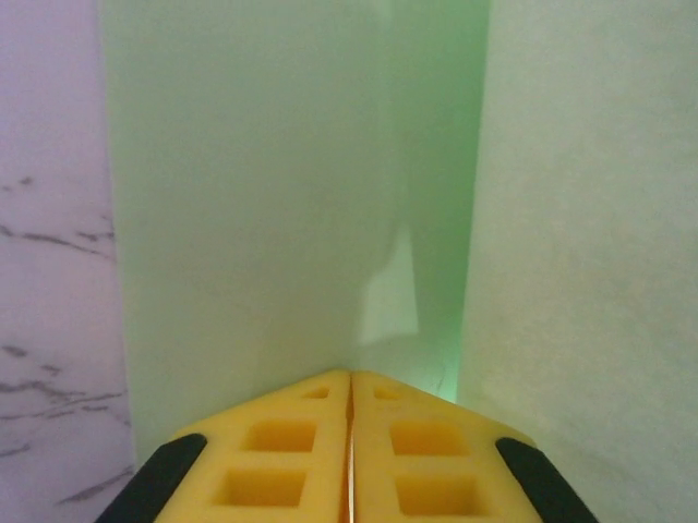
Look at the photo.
The surface at (455, 251) is how far from the camera? Answer: about 4.0 inches
Find the depth of the surface at (281, 290). Answer: about 2.9 inches
Looking at this photo, is the surface at (23, 476) or the surface at (464, 263) farther from where the picture was taken? Answer: the surface at (464, 263)
How much distance separates the camera from the surface at (332, 37)? Answer: about 2.5 inches
distance from camera to the surface at (402, 411)? Answer: about 2.8 inches
